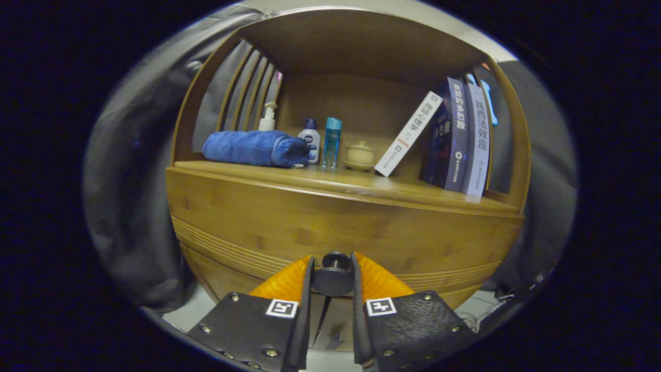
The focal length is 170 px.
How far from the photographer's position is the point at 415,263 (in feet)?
0.499

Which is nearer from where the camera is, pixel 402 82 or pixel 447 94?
pixel 447 94

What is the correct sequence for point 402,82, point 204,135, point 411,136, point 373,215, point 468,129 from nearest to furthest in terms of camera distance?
point 373,215 → point 468,129 → point 411,136 → point 402,82 → point 204,135

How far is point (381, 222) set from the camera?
14.8 cm

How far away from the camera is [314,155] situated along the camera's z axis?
16.42 inches

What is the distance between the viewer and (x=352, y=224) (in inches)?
5.89

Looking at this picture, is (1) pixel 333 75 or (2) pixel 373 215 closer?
(2) pixel 373 215

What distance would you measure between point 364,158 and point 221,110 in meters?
0.340

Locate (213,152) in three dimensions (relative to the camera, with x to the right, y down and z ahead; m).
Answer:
(-0.196, -0.075, 0.213)

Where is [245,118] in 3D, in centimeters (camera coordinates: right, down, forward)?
(-21.7, -20.7, 32.9)

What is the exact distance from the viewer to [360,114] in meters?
0.444

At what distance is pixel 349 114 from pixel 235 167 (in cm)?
38.6

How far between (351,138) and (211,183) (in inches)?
15.77

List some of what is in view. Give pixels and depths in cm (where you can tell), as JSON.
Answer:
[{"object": "rolled blue towel", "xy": [255, 148], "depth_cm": 20.6}, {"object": "pump bottle", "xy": [267, 117], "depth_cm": 38.2}, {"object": "dark round knob", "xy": [333, 274], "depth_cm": 11.1}, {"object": "countertop", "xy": [361, 186], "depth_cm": 15.7}, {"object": "small white bottle", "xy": [310, 139]}, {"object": "lidded cup", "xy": [360, 155], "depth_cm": 37.1}]

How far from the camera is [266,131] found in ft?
0.746

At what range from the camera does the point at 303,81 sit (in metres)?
0.432

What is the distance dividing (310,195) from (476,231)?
0.648 ft

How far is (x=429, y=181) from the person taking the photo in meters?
0.343
